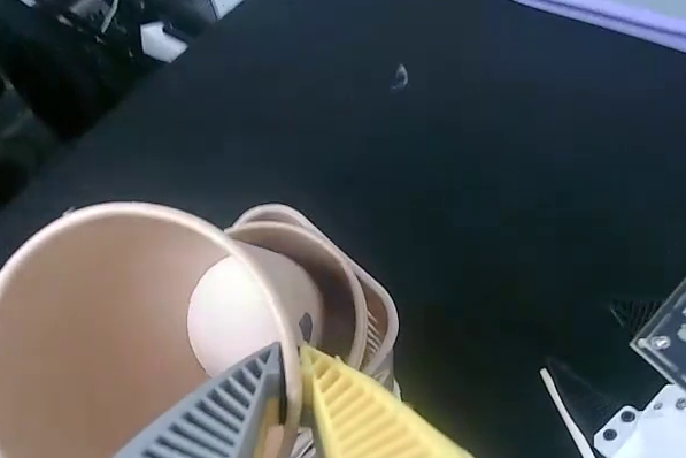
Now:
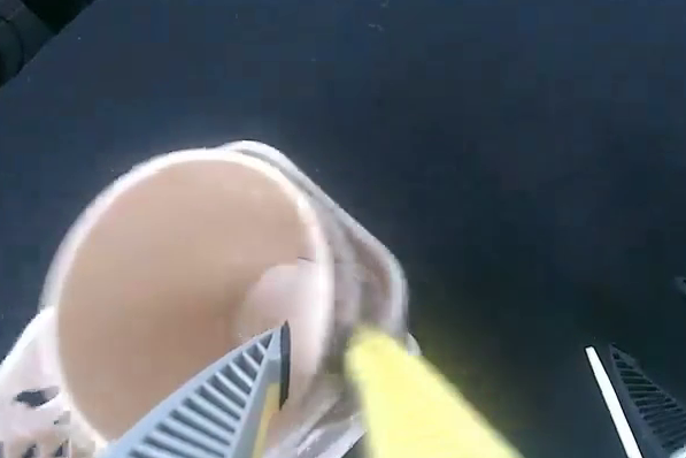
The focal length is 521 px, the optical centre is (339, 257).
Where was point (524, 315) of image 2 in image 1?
[484, 339]
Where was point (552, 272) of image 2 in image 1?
[506, 299]
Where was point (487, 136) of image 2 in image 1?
[444, 188]
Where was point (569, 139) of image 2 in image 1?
[513, 188]
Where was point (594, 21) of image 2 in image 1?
[528, 92]
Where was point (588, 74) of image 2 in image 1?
[526, 134]
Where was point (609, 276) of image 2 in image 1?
[556, 301]
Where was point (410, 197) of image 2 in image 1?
[380, 242]
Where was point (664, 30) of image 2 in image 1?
[587, 95]
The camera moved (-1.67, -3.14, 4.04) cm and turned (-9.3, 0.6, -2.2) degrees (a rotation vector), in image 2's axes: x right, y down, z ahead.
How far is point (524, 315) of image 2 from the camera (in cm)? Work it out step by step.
In image 1: (484, 339)
Lens distortion: small
Corrected for the turn = (484, 339) rotated by (9.3, -0.6, 2.2) degrees = (475, 259)
Parallax in y = 259 - 315 = -56 px
Pixels from centre = 259 - 257 = 2 px
Depth = (focal length * move down - pixels from centre * move ahead) / parallax = (521 * (-3.14) - 2 * 4.04) / (-56) = (-1635.94 - 8.08) / (-56) = -1644.02 / (-56) = 29.4 cm
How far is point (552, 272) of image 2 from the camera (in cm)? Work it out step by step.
In image 1: (506, 299)
Lens distortion: small
Corrected for the turn = (506, 299) rotated by (9.3, -0.6, 2.2) degrees = (500, 221)
Parallax in x = 500 - 552 = -52 px
Pixels from centre = 500 - 339 = 161 px
Depth = (focal length * move right - pixels from centre * move ahead) / parallax = (521 * (-1.67) - 161 * 4.04) / (-52) = (-870.07 - 650.44) / (-52) = -1520.51 / (-52) = 29.2 cm
